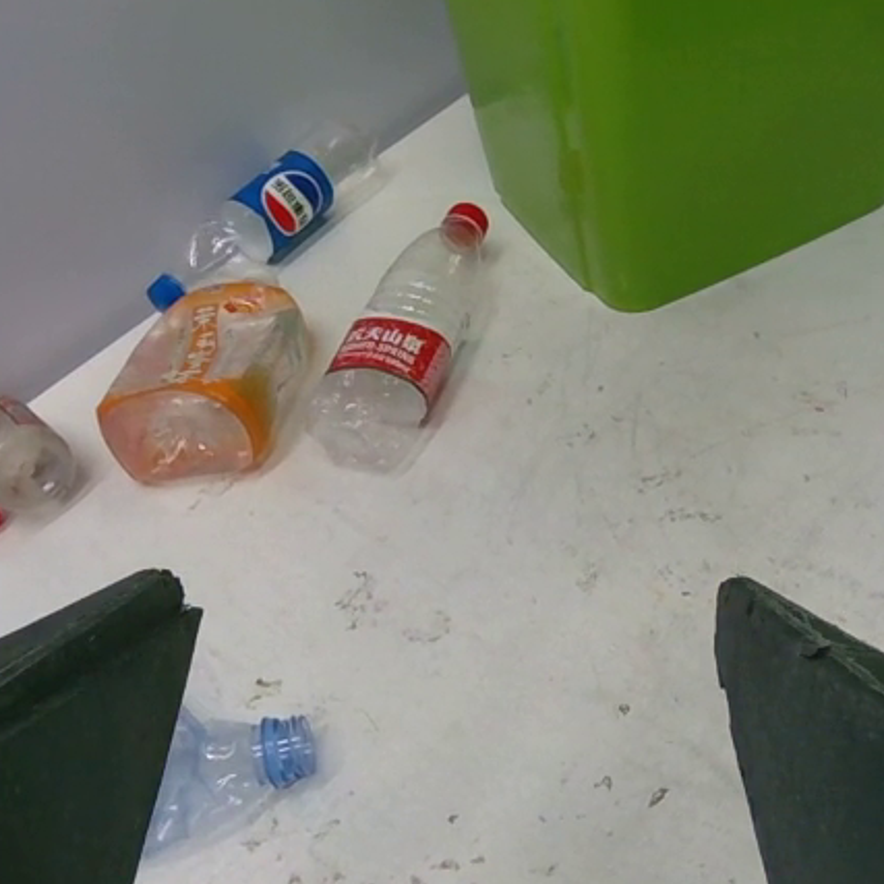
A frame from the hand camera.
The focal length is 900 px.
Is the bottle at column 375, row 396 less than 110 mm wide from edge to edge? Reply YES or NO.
YES
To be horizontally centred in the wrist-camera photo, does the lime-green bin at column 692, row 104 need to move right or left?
Left
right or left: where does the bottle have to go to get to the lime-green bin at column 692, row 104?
Right
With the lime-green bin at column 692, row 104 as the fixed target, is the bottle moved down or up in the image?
Up
